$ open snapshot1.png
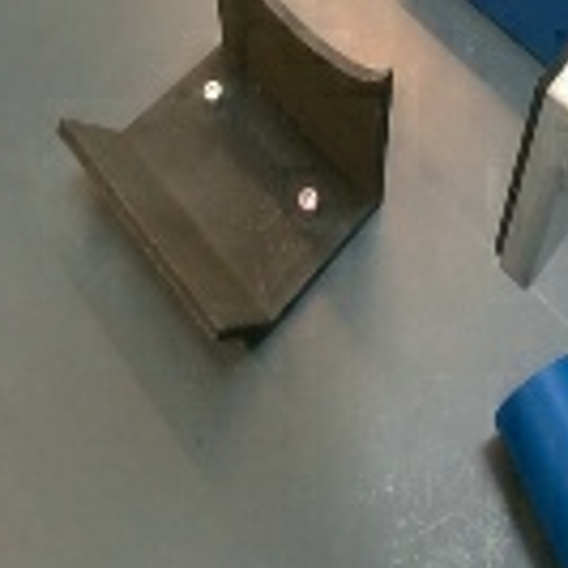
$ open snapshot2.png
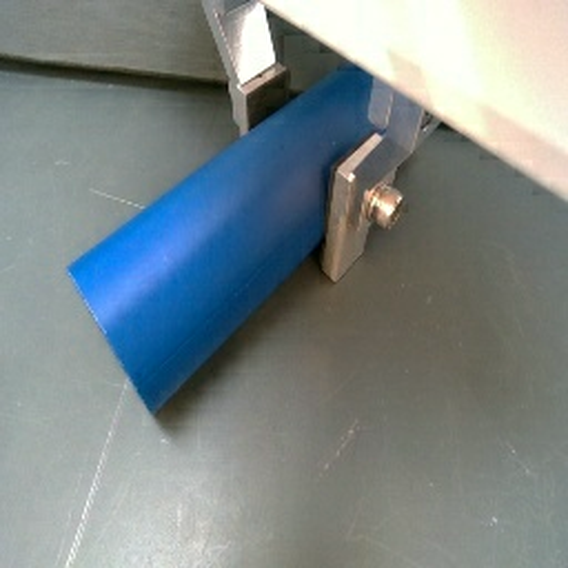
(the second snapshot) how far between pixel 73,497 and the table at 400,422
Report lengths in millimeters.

Roughly 101mm in a straight line.

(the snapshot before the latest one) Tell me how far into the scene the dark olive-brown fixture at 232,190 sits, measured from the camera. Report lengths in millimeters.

Depth: 340mm.

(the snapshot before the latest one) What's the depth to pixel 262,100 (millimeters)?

361mm or so.

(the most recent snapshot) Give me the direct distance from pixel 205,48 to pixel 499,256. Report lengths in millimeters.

About 165mm apart.

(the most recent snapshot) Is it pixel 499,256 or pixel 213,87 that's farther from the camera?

Pixel 213,87 is more distant.

